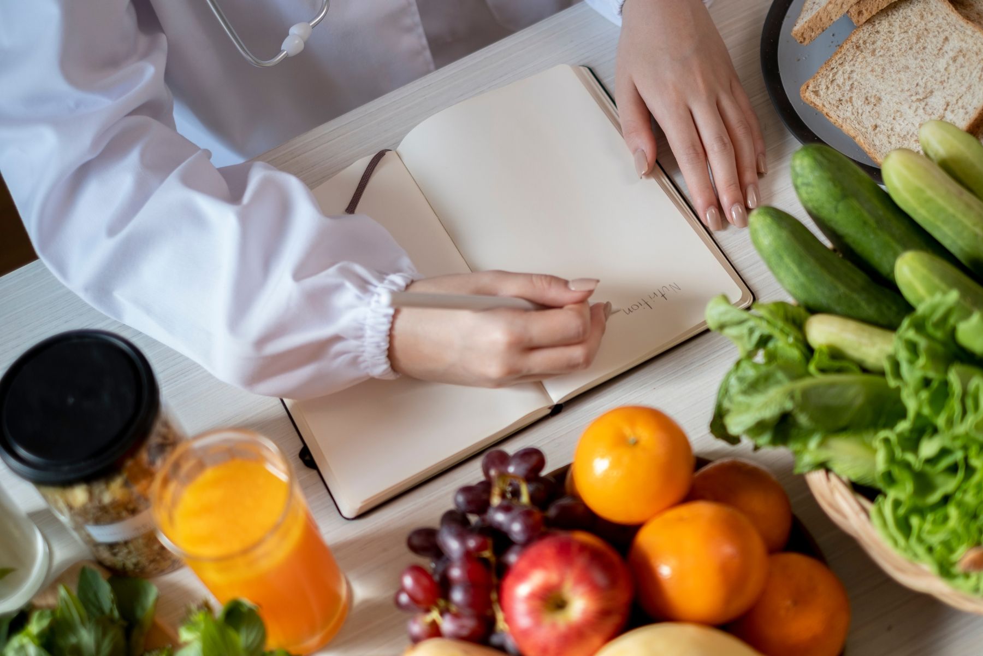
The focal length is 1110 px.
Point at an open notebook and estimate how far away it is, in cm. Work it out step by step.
Pixel: (512, 222)
Opposite edges: (328, 485), (620, 135)
Apparent size = sqrt((620 - 328)^2 + (485 - 135)^2) = 456 px
Physical size ≈ 34.2 cm
Depth = focal length * physical size / apparent size = 1110 * 34.2 / 456 = 83.2 cm
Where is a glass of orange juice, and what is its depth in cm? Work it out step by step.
Pixel: (253, 536)
Opposite edges: (183, 444), (329, 639)
Apparent size = sqrt((329 - 183)^2 + (639 - 444)^2) = 244 px
Physical size ≈ 13.6 cm
Depth = focal length * physical size / apparent size = 1110 * 13.6 / 244 = 61.9 cm
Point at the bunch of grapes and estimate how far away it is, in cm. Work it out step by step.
Pixel: (483, 549)
Opposite edges: (416, 640), (545, 460)
Apparent size = sqrt((545 - 416)^2 + (640 - 460)^2) = 221 px
Physical size ≈ 12.1 cm
Depth = focal length * physical size / apparent size = 1110 * 12.1 / 221 = 60.8 cm
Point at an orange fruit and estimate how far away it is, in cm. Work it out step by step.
Pixel: (698, 563)
Opposite edges: (629, 569), (767, 558)
Apparent size = sqrt((767 - 629)^2 + (569 - 558)^2) = 138 px
Physical size ≈ 7.0 cm
Depth = focal length * physical size / apparent size = 1110 * 7.0 / 138 = 56.3 cm
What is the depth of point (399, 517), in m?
0.73
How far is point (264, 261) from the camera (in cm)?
78.2
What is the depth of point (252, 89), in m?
1.06
